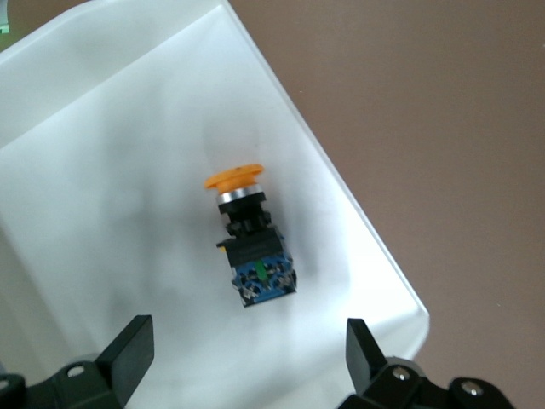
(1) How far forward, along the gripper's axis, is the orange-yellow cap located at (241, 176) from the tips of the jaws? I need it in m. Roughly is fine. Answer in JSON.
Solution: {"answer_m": 0.04}
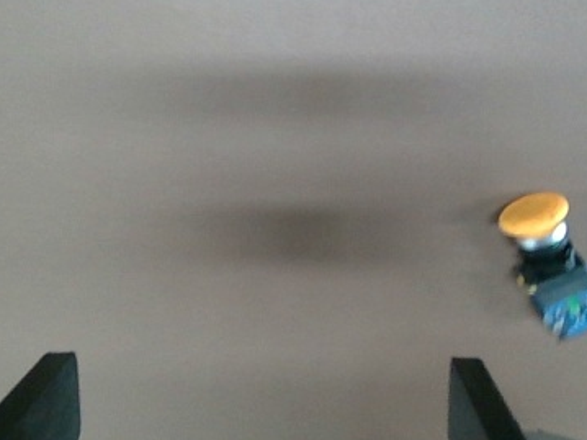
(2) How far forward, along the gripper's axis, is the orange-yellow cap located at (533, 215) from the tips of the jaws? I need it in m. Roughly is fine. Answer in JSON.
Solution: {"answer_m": 0.19}
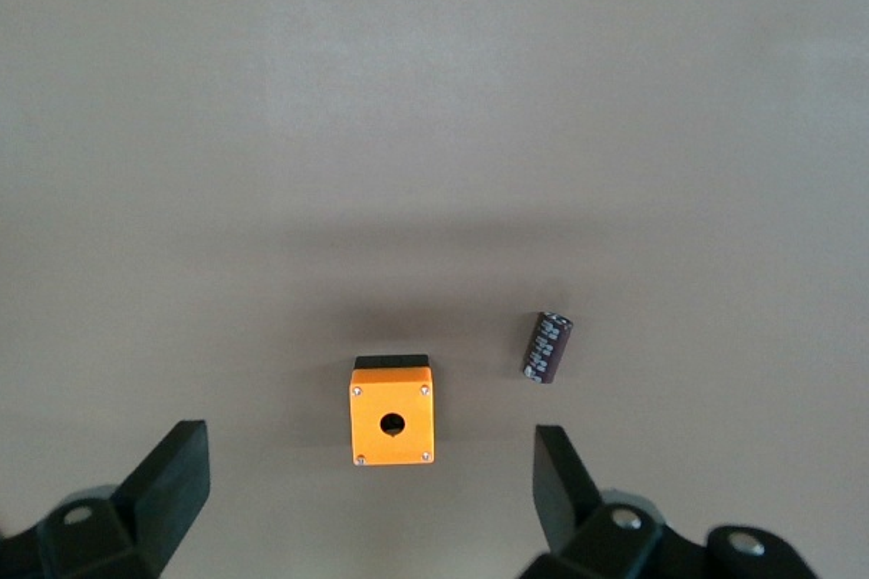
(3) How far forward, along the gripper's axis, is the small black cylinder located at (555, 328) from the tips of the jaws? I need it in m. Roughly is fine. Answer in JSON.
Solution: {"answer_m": 0.34}
